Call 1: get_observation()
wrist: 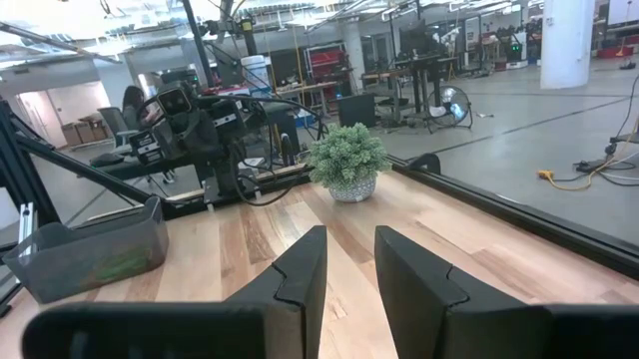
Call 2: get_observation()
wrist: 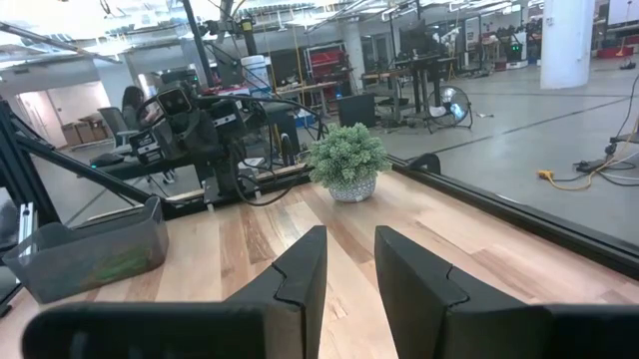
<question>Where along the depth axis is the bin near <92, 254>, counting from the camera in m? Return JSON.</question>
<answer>{"value_m": 0.474}</answer>
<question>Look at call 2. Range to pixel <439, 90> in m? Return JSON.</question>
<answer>{"value_m": 4.439}</answer>
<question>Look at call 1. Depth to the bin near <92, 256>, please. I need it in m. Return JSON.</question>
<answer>{"value_m": 0.474}</answer>
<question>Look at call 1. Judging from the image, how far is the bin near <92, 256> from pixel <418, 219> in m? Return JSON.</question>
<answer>{"value_m": 0.497}</answer>
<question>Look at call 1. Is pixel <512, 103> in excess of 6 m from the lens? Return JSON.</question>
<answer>{"value": false}</answer>
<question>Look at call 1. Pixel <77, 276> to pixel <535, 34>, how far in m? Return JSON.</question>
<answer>{"value_m": 5.381}</answer>
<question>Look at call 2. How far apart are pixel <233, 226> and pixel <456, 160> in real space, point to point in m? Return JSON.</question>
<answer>{"value_m": 3.105}</answer>
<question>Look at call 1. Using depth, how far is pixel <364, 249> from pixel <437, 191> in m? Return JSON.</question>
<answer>{"value_m": 0.222}</answer>
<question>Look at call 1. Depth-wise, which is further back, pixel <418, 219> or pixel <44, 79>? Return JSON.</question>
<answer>{"value": "pixel <44, 79>"}</answer>
